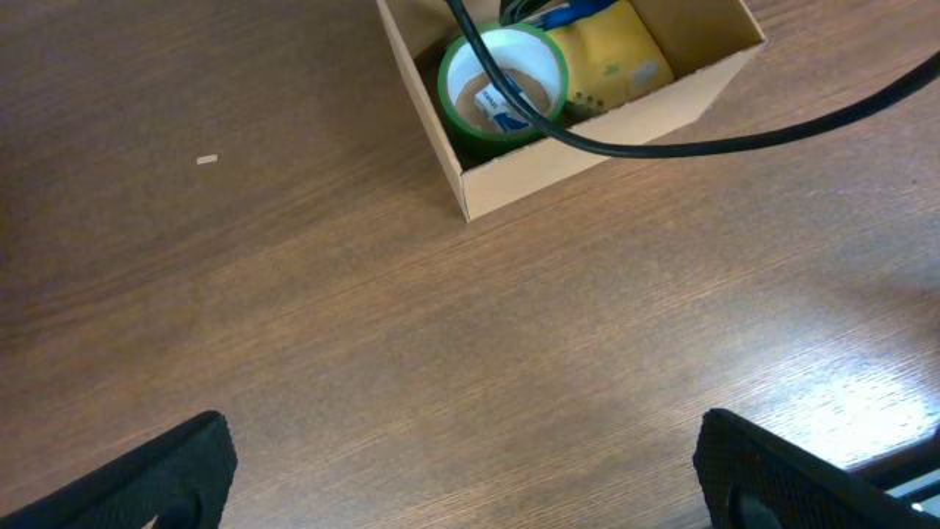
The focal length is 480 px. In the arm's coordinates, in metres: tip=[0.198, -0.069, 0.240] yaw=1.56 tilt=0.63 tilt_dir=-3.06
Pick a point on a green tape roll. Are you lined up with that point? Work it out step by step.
Green tape roll: pixel (523, 49)
Going straight down, the gripper lands at: (492, 373)
Offset right in the image ≈ 0.025 m
Offset up in the image ≈ 0.229 m
Image right, in the arm's axes = (cos(yaw), sin(yaw)) = (cos(1.56), sin(1.56)) = (0.011, 1.000)
Image up, in the arm's axes = (-sin(yaw), cos(yaw)) = (-1.000, 0.011)
Move = offset right × image right + offset up × image up = 0.025 × (0.011, 1.000) + 0.229 × (-1.000, 0.011) = (-0.229, 0.028) m
Target = tip + move = (0.198, -0.069) + (-0.229, 0.028) = (-0.031, -0.041) m
Distance to move = √((-0.229)² + 0.028²) = 0.231 m
Lined up (within 0.02 m)? 0.231 ≥ 0.02, so no
